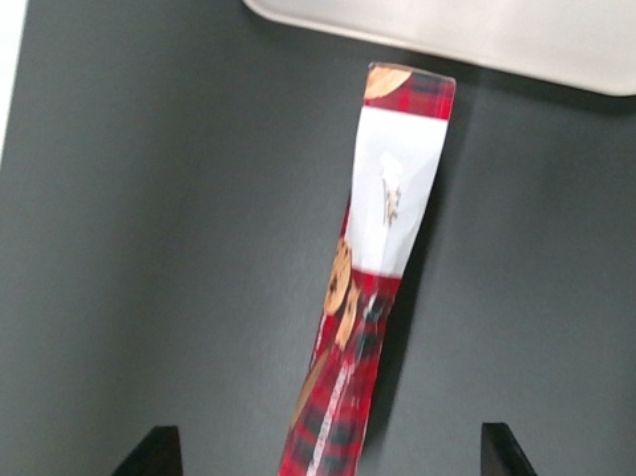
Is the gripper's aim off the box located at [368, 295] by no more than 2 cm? No
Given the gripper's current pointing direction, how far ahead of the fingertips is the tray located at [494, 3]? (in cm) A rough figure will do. ~16 cm
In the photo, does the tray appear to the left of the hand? No
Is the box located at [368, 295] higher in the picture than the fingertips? Yes
